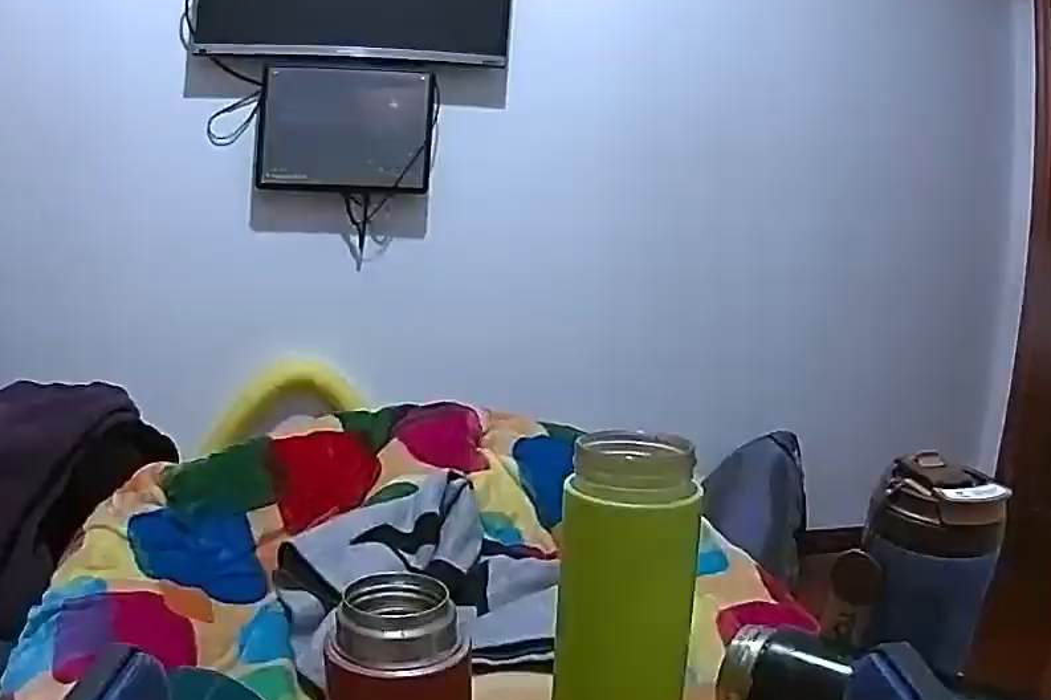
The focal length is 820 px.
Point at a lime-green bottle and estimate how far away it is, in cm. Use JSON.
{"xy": [630, 511], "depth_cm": 33.3}
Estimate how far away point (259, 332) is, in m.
1.883
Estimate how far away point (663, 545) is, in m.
0.337
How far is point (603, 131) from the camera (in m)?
1.928
